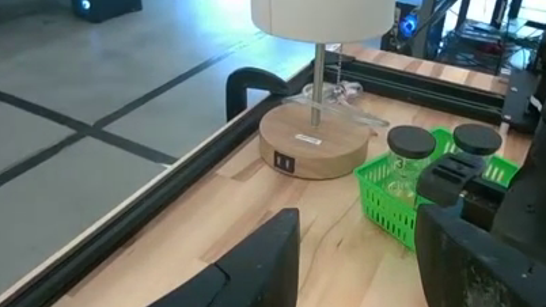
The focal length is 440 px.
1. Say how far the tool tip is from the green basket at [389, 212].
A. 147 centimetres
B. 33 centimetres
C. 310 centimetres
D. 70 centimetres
B. 33 centimetres
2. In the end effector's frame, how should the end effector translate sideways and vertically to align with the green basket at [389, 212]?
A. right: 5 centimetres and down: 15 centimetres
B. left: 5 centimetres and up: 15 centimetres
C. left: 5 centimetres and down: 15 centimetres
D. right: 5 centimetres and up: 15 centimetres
A. right: 5 centimetres and down: 15 centimetres
